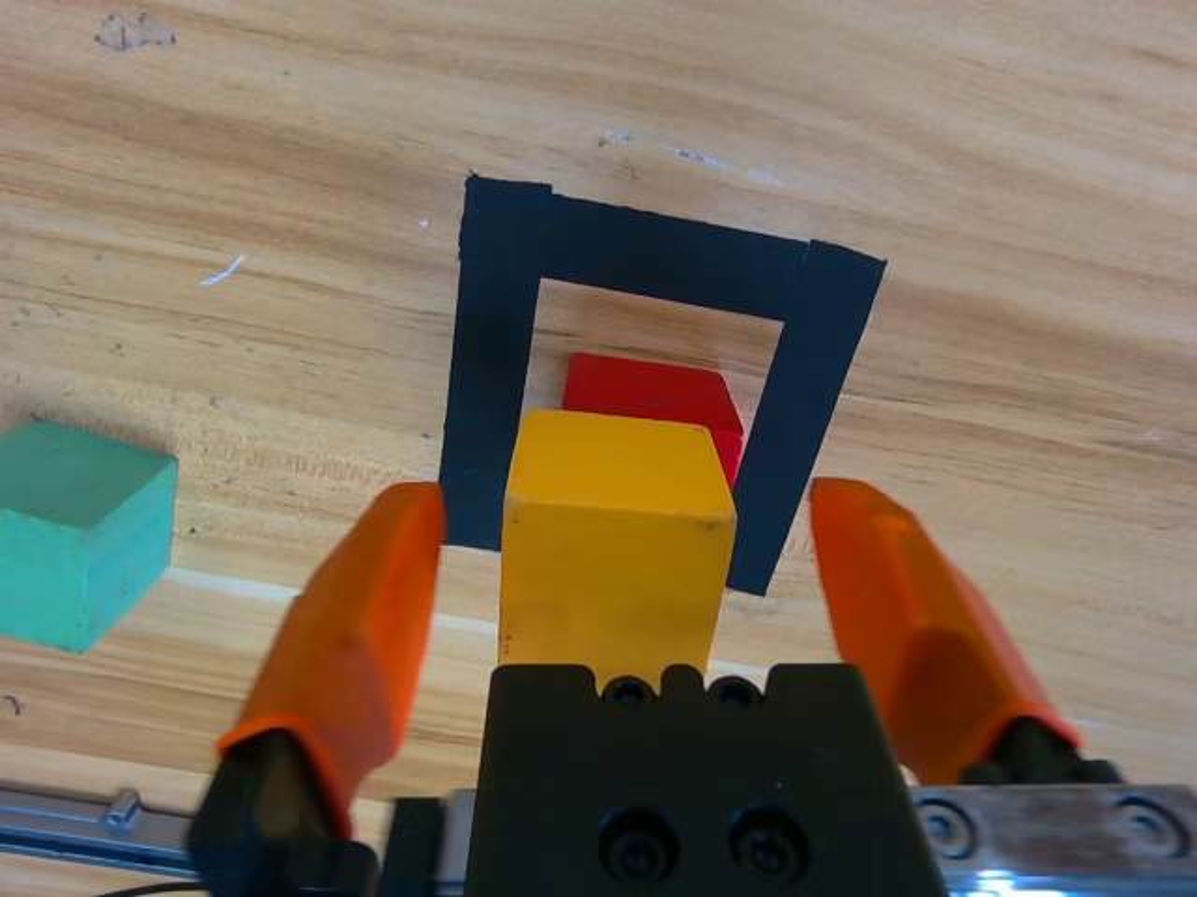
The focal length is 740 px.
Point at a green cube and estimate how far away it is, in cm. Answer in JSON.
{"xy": [85, 496], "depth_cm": 18.3}
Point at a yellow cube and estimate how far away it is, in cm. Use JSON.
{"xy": [621, 512], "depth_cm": 11.7}
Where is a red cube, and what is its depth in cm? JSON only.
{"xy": [605, 384], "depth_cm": 17.6}
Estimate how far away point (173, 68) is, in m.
0.16
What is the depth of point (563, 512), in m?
0.12
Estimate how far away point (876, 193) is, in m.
0.17
